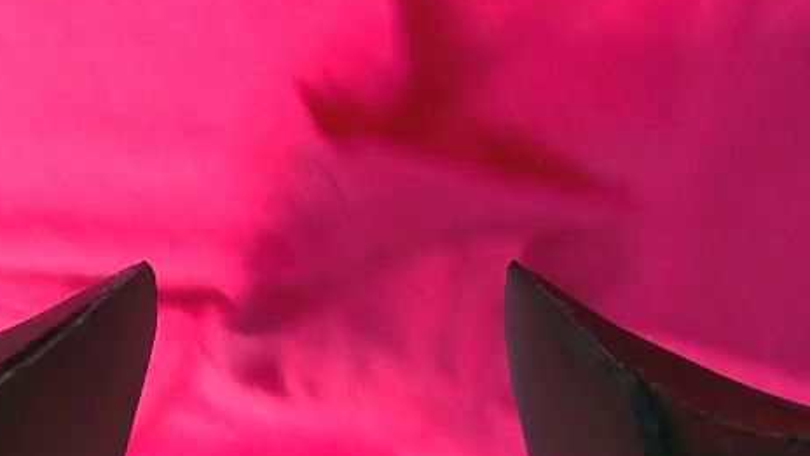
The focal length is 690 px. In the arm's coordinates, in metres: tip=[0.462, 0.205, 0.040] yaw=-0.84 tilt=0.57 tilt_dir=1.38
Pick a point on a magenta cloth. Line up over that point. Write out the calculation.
Magenta cloth: pixel (343, 60)
Where the gripper would land: (360, 240)
Error right in the image: about -0.004 m
Error up in the image: about 0.044 m
Image right, in the arm's axes = (cos(yaw), sin(yaw)) = (cos(-0.84), sin(-0.84)) = (0.667, -0.745)
Image up, in the arm's axes = (-sin(yaw), cos(yaw)) = (0.745, 0.667)
Move = error right * image right + error up * image up = -0.004 * (0.667, -0.745) + 0.044 * (0.745, 0.667) = (0.030, 0.032) m
New position = tip + move = (0.462, 0.205) + (0.030, 0.032) = (0.492, 0.237) m
Length of the move = sqrt(0.030^2 + 0.032^2) = 0.044 m
Lined up before moving (within 0.02 m)? 0.044 >= 0.02, so no
